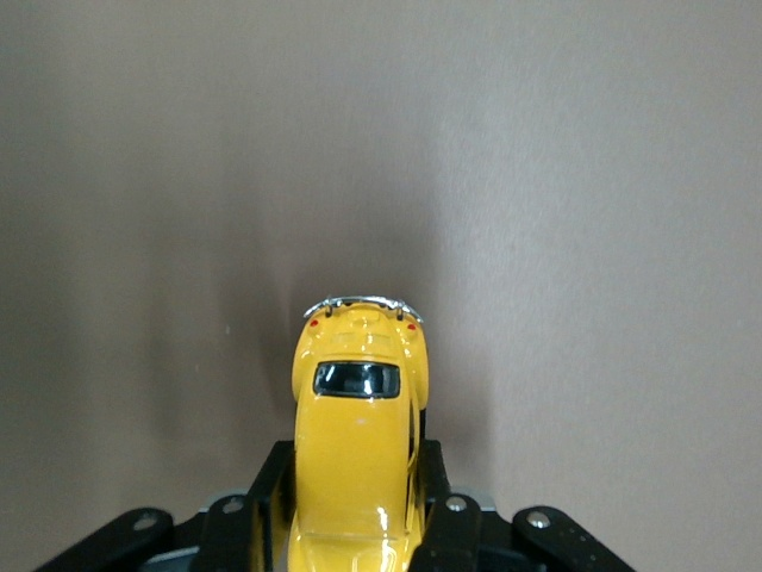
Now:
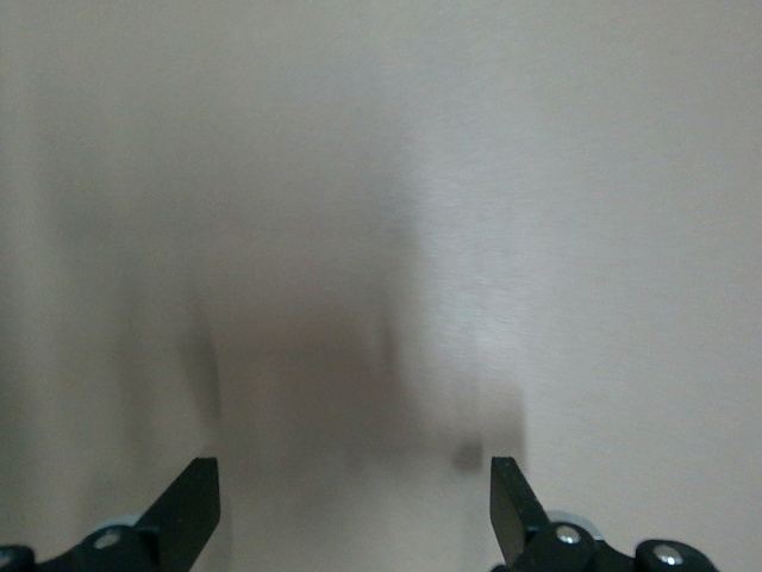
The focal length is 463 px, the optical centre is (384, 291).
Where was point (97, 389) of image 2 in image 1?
[174, 133]
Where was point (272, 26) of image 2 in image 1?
out of view
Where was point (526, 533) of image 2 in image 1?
on the gripper
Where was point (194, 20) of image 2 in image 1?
out of view
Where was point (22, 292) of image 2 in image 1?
[103, 30]
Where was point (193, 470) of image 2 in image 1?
on the gripper
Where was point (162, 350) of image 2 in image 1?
[240, 95]
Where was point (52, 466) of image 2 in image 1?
[130, 211]
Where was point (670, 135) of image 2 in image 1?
out of view
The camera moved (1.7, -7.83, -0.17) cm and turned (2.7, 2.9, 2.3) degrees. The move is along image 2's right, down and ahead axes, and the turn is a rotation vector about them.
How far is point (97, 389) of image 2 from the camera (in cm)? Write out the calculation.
In image 1: (174, 133)
Lens distortion: small
Without the rotation = (174, 133) rotated by (-2.7, -2.9, -2.3) degrees = (143, 162)
Parallax in y = 162 - 389 = -227 px
Pixels from centre = 162 - 291 = -129 px
Depth = (focal length * move down - pixels from centre * move ahead) / parallax = (463 * (-7.83) - (-129) * (-0.17)) / (-227) = (-3625.29 - 21.93) / (-227) = -3647.22 / (-227) = 16.1 cm
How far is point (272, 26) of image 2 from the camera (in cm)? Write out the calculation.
In image 1: out of view, so can't triangulate
Estimated depth: about 15.5 cm
